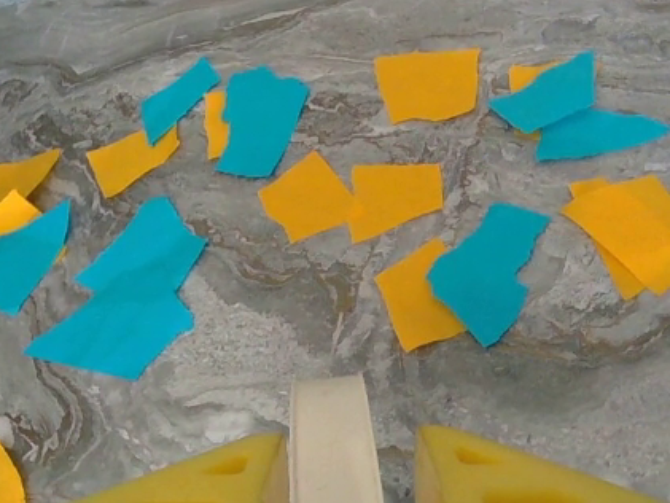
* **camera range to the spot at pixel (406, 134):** 0.365 m.
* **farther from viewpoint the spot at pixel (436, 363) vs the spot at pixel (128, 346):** The spot at pixel (128, 346).
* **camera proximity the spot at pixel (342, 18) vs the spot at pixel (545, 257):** The spot at pixel (545, 257).
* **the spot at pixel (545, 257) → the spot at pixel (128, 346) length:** 0.224 m.
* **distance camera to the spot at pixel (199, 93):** 0.435 m.
